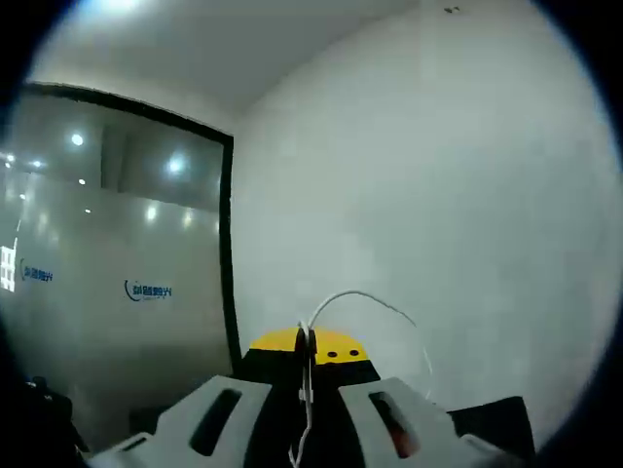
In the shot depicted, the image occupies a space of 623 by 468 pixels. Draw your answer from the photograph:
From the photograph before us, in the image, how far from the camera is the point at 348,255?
2.105 feet

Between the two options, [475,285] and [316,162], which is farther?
[316,162]

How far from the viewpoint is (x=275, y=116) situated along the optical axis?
1.001 meters

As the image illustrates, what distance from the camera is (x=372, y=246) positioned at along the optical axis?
0.598 meters

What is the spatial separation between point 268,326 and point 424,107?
1.050 metres

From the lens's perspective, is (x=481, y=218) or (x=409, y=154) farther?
(x=409, y=154)

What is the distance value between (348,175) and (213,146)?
39.36 inches

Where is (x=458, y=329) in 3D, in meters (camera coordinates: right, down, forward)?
(0.395, 0.257, 0.397)

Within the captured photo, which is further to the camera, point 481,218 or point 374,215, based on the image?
point 374,215

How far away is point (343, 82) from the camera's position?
74.8 centimetres

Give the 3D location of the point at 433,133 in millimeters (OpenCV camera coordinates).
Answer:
(382, -307, 495)

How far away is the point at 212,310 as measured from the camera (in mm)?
925

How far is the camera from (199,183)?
104.8 cm

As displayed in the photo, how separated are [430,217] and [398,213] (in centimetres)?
9.8

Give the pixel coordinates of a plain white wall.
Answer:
(437, 175)

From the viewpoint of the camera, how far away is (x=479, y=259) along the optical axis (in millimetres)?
392

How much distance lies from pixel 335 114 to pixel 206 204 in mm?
831

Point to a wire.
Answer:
[354,292]

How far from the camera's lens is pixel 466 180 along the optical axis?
1.411 feet
